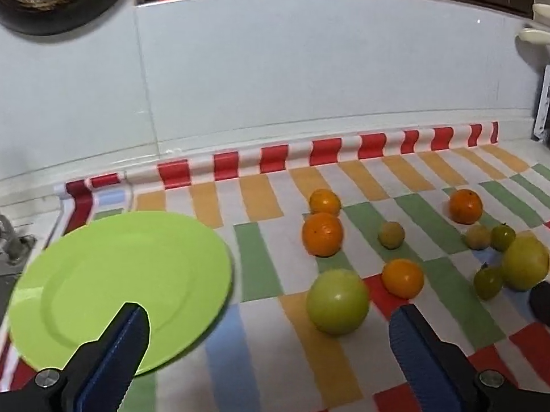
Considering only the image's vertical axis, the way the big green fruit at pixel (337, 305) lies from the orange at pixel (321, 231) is down.
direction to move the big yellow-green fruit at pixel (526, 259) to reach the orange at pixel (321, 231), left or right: left
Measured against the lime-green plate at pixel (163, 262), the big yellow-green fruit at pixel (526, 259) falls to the right in the image.
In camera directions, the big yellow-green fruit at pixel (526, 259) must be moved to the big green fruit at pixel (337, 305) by 0.179 m left, 0.024 m down and 0.007 m back.
